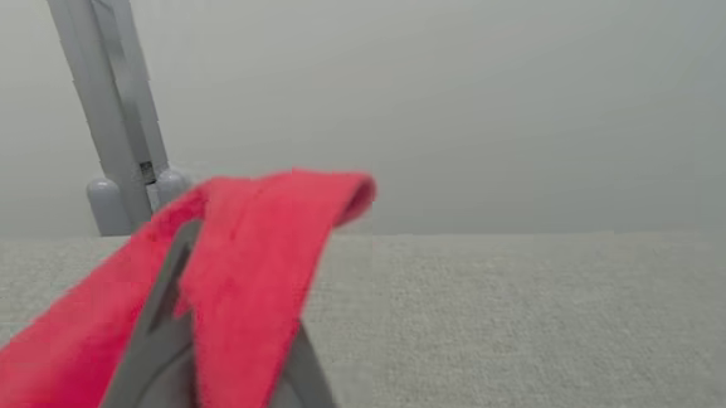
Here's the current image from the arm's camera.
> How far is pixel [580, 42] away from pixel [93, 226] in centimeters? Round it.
52
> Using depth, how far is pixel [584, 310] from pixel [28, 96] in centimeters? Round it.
54
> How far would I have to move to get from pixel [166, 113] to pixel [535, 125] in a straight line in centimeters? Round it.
34
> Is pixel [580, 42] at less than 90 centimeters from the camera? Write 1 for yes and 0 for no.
1
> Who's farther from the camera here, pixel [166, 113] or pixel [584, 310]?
pixel [166, 113]
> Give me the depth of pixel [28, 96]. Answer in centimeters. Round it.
58
